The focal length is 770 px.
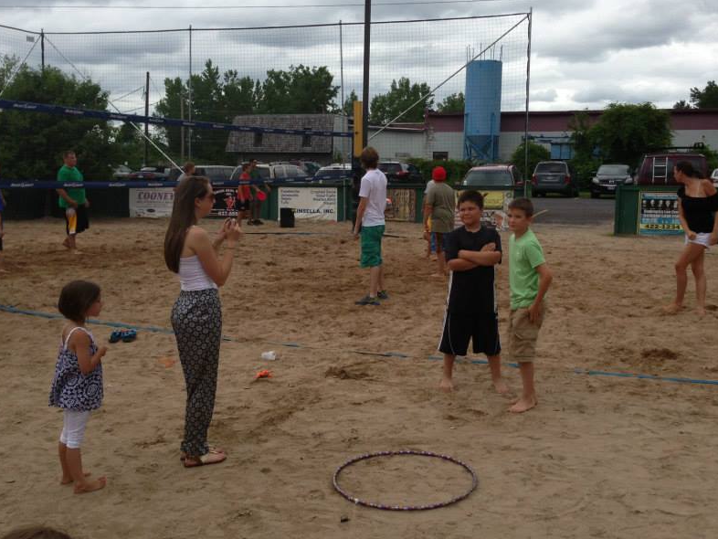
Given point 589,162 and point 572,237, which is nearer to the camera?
point 572,237

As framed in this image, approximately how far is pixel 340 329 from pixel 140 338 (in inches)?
76.9

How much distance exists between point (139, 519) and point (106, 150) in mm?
18397

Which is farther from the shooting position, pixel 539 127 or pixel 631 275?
pixel 539 127

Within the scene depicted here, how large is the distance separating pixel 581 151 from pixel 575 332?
31.3 meters

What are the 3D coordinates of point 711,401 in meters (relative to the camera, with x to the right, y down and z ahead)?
(2.52, 0.94, 5.50)

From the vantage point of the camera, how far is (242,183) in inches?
570

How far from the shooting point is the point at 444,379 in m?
5.80

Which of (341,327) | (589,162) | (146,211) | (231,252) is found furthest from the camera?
(589,162)

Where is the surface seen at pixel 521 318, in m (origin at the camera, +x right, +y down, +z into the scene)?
(1.10, 0.33, 5.21)

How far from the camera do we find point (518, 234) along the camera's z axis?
17.4 ft

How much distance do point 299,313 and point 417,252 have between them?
5506mm

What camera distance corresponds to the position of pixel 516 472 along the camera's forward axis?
14.0 ft

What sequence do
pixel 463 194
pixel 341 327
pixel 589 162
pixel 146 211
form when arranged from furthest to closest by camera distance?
pixel 589 162
pixel 146 211
pixel 341 327
pixel 463 194

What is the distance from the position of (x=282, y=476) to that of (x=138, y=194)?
18.2 m

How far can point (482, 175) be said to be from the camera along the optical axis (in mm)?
19460

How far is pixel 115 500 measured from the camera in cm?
400

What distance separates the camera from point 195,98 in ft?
75.4

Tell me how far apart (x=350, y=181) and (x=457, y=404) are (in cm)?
1498

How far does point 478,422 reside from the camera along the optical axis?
16.8 ft

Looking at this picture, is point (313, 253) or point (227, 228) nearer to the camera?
point (227, 228)

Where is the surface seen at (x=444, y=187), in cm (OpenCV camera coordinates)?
(123, -118, 1109)

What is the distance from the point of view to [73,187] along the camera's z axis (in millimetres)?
12151
